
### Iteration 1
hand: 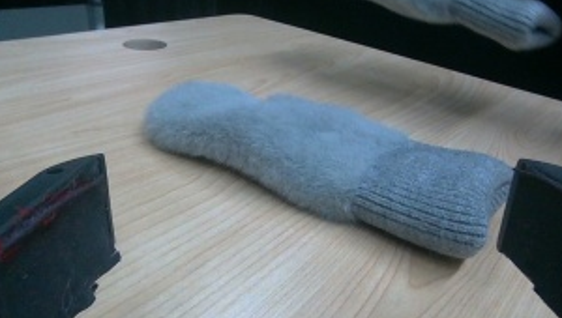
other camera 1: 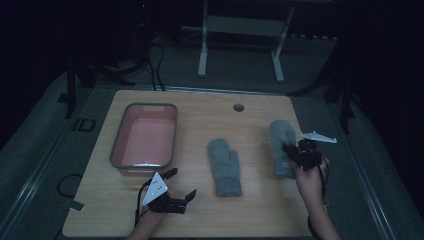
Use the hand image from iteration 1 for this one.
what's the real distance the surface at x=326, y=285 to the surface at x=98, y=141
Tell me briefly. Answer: Approximately 17.7 cm.
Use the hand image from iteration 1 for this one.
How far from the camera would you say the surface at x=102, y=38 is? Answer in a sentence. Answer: It's roughly 48.0 cm from the lens.

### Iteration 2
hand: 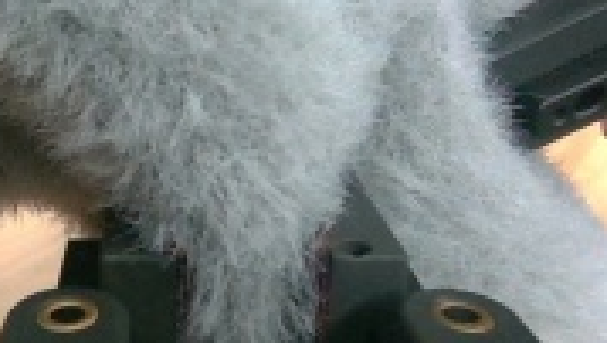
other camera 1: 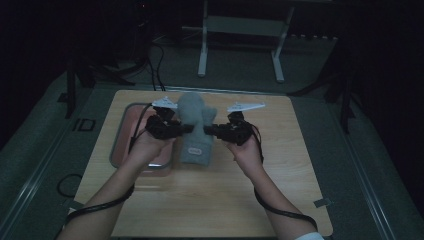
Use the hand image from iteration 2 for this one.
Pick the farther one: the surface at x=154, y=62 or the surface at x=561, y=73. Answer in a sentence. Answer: The farther one is the surface at x=561, y=73.
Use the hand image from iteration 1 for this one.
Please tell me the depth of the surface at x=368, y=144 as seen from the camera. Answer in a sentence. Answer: The depth is 23.1 cm.
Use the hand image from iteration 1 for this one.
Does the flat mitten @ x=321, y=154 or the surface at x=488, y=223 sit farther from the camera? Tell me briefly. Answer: The flat mitten @ x=321, y=154.
